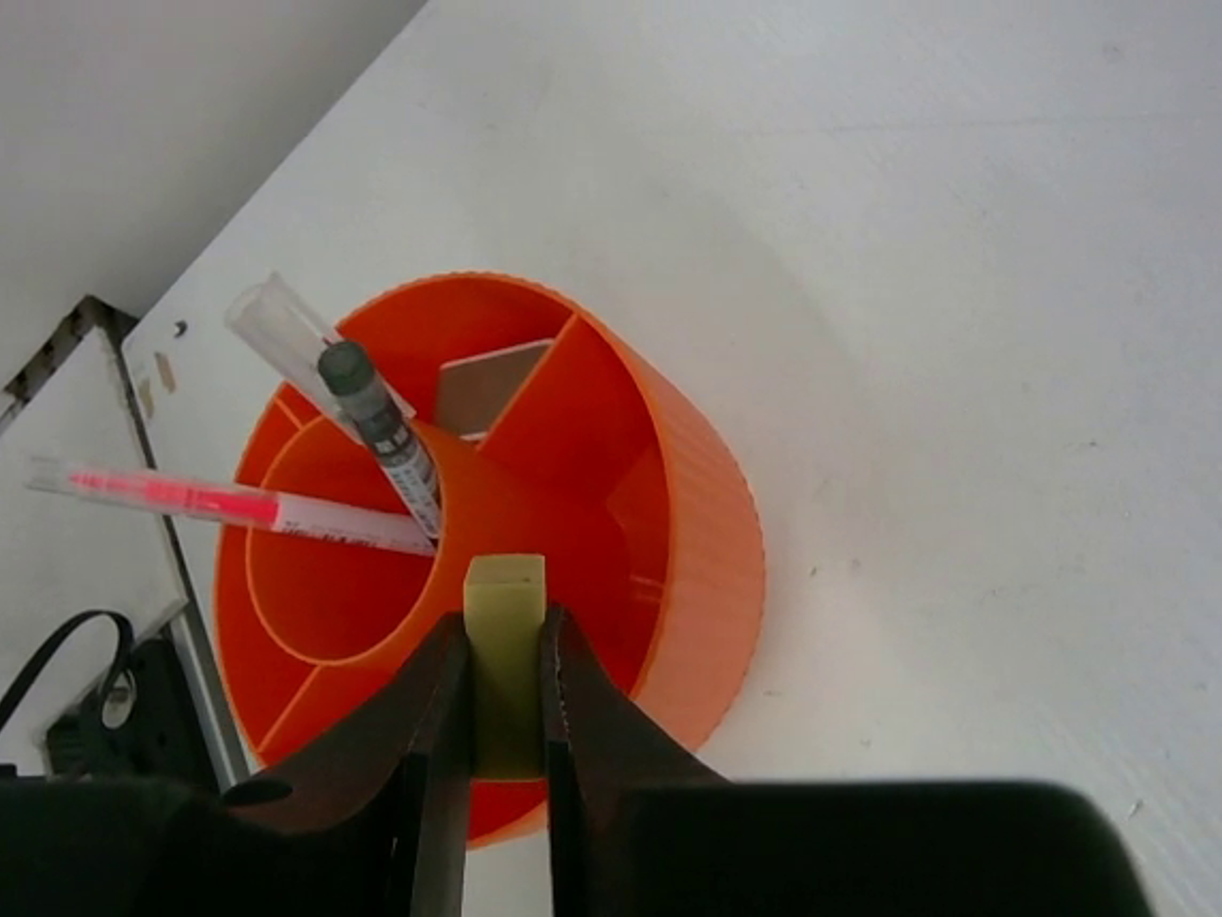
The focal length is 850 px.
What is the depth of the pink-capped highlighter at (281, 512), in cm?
19.3
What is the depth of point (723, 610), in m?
0.20
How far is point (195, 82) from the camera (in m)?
0.41
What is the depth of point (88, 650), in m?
0.43
